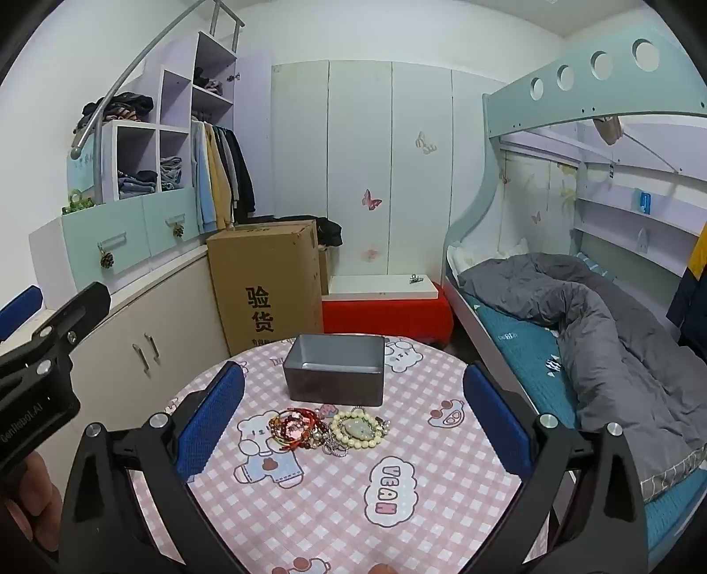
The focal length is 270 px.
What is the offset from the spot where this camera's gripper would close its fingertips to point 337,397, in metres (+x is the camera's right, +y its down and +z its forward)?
(-0.023, 0.123, 0.245)

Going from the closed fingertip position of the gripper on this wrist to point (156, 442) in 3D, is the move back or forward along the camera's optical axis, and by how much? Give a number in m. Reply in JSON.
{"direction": "back", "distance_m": 0.077}

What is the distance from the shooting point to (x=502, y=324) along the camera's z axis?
1.081 metres

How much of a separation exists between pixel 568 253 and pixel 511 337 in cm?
134.7

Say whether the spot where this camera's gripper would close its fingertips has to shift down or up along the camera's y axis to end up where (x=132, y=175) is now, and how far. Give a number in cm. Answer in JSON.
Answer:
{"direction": "up", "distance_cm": 46.5}

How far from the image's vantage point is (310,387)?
37.2cm

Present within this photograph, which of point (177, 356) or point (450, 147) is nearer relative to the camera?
point (177, 356)

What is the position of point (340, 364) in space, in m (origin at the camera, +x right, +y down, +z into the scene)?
(-0.021, 0.132, 0.462)

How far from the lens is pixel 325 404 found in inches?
15.05

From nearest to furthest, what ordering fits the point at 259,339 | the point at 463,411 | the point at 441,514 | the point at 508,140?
the point at 441,514 → the point at 463,411 → the point at 259,339 → the point at 508,140

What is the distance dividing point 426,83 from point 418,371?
5.630ft

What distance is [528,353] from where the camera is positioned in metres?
0.872

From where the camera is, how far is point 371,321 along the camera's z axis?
153.7cm

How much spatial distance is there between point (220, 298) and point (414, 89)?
5.348 feet

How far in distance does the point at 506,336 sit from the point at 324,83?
67.57 inches

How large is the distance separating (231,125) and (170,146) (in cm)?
54.2

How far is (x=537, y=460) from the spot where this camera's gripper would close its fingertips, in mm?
94

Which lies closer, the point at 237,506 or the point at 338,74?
the point at 237,506

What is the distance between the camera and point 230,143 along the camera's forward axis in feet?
4.119

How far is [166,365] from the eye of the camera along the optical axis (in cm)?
77.0

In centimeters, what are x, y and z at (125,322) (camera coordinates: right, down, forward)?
(-66.6, 10.3, 58.8)

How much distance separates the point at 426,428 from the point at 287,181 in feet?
5.289

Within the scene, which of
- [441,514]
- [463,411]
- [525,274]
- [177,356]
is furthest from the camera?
[525,274]

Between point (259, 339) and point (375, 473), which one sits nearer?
point (375, 473)

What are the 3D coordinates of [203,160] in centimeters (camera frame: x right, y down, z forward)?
(-69.7, -59.5, 103.7)

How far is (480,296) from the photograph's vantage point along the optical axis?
1.303m

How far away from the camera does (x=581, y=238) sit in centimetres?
159.5
